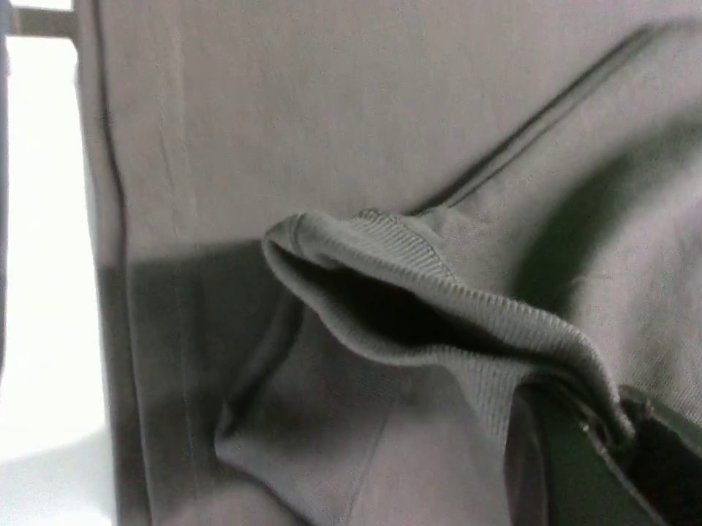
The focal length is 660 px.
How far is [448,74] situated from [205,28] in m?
0.101

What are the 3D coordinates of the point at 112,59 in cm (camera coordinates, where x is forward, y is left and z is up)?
(18.9, 6.9, 5.9)

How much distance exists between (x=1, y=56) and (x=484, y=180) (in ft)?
0.585

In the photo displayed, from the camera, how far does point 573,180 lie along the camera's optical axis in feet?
0.953

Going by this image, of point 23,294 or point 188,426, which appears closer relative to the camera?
point 23,294

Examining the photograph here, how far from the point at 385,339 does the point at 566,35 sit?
213 mm

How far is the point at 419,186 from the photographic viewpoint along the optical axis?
0.846 ft

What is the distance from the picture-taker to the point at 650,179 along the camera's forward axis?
308 mm

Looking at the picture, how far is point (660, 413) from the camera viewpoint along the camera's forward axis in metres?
0.103

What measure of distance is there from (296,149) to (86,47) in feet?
0.234

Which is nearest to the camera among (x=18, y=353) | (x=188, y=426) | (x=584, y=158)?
(x=18, y=353)

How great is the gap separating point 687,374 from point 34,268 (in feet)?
0.957

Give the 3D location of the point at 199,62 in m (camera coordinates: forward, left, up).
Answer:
(0.202, 0.047, 0.062)

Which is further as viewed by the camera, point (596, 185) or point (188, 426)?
point (596, 185)

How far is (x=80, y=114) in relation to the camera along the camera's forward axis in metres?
0.185

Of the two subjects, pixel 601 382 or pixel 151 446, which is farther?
pixel 151 446

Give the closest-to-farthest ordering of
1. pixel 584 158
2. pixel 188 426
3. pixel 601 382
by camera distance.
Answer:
pixel 601 382 < pixel 188 426 < pixel 584 158

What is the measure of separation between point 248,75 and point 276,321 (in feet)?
0.263

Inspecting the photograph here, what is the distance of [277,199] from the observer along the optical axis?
216mm

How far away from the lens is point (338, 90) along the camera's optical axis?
23.5 centimetres

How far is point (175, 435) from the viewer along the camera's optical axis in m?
0.198

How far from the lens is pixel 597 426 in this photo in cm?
10.5

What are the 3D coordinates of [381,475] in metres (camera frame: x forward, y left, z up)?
(0.237, -0.011, -0.076)
